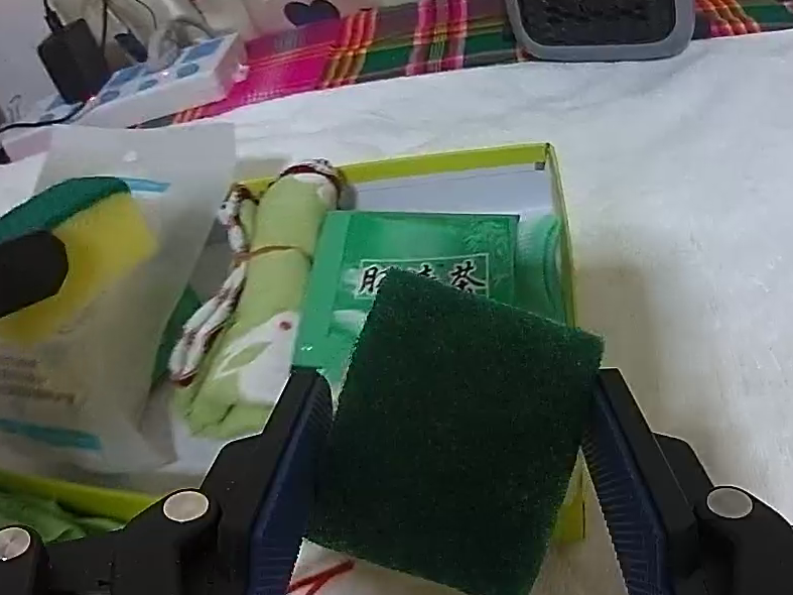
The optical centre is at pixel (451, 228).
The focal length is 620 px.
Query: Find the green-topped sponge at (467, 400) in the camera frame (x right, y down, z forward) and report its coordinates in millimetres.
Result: (3, 31, 108)
